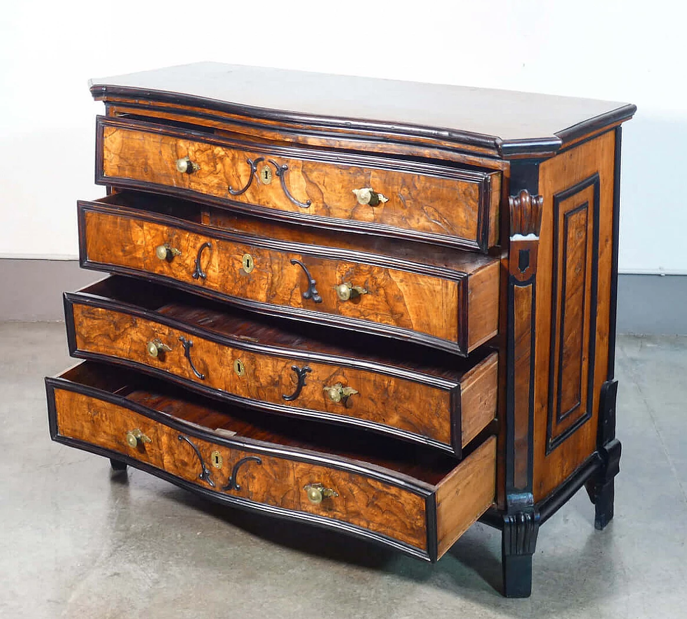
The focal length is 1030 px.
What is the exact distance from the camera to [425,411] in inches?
74.2

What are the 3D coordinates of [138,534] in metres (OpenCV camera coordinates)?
(-0.48, 0.52, 2.37)

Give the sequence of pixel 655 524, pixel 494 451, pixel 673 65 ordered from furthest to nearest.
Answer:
pixel 673 65 > pixel 655 524 > pixel 494 451

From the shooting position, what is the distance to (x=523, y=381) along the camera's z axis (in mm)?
1962

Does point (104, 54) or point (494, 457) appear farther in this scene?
point (104, 54)

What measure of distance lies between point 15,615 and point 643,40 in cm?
242

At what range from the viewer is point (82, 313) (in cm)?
233

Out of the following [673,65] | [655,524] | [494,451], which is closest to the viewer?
[494,451]

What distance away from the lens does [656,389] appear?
3048 millimetres

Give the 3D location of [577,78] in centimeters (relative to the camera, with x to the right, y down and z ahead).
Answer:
(74, -73, 324)

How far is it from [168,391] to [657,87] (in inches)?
73.0

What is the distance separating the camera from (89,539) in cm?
236

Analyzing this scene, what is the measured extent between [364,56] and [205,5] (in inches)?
21.7

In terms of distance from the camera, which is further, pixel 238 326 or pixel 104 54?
pixel 104 54

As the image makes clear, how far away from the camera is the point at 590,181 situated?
80.8 inches

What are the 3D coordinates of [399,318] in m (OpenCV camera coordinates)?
(0.10, 0.02, 1.88)

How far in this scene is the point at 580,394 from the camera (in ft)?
7.27

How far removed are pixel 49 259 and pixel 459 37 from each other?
5.34ft

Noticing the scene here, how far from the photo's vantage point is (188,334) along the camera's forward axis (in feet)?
7.10

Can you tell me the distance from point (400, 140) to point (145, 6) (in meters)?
1.87

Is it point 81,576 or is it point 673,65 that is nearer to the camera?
point 81,576

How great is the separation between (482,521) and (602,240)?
0.64m

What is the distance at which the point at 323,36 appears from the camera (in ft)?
11.0
